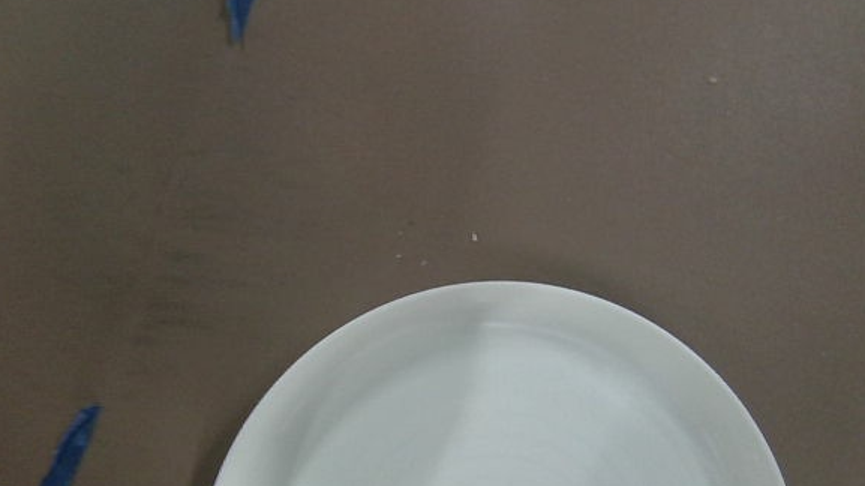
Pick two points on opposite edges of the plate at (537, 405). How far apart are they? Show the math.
Physical size: about 18.5 cm
Opposite edges: (218, 477), (781, 477)
Size in the image = 781 - 218 = 563 px
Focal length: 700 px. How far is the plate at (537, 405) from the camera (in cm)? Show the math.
Distance = focal length * physical size / size in the image = 700 * 18.5 / 563 = 23.0 cm
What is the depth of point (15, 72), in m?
0.238
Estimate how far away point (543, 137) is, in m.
0.249
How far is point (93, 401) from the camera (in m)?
0.231
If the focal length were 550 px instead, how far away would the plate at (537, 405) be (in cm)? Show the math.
Distance = focal length * physical size / size in the image = 550 * 18.5 / 563 = 18.1 cm
